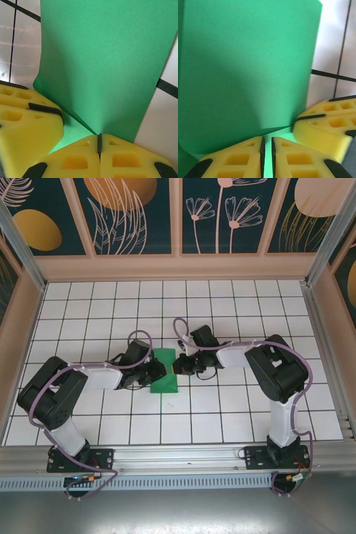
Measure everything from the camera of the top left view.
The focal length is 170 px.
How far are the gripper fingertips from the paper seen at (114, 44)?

That's about 2.1 in.

